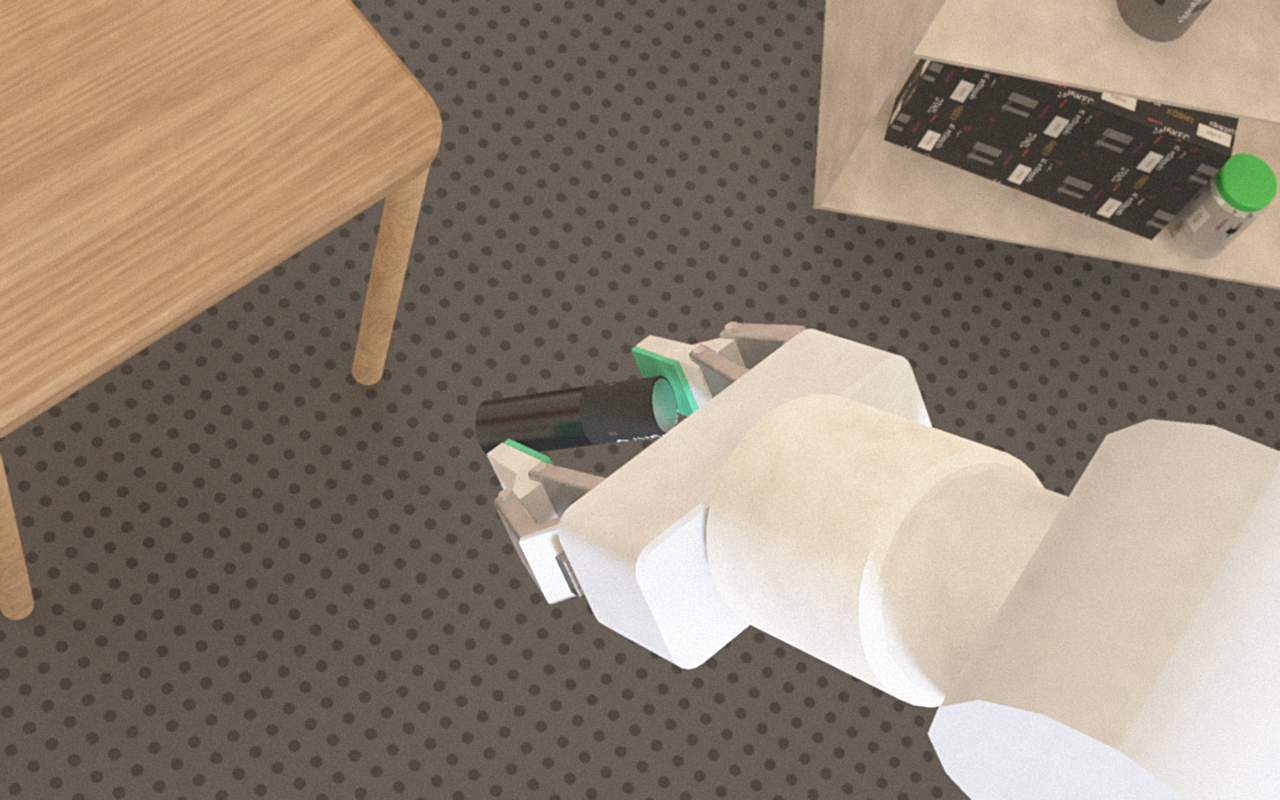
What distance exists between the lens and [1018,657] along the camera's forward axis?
19.55 inches

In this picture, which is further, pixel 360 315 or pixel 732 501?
pixel 360 315

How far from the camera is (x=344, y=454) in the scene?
76.26 inches

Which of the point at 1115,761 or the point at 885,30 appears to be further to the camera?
the point at 885,30

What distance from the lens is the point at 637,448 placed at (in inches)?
78.65

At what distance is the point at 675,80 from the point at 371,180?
0.689 meters

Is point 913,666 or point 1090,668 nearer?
point 1090,668

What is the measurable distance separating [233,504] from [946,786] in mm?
700

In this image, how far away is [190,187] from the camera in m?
1.502

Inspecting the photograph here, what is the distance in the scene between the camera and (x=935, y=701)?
586mm

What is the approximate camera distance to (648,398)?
2.343 ft

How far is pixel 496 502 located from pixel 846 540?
0.500ft

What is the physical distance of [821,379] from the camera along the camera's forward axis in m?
0.653

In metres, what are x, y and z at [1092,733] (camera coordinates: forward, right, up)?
(0.475, 0.102, -0.075)

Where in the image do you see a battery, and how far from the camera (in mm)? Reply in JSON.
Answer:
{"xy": [579, 415], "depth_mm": 726}

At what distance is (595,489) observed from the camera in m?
0.647

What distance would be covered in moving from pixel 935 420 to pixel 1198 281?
1.141 feet

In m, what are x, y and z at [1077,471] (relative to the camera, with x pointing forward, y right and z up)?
(2.083, 0.433, -0.071)
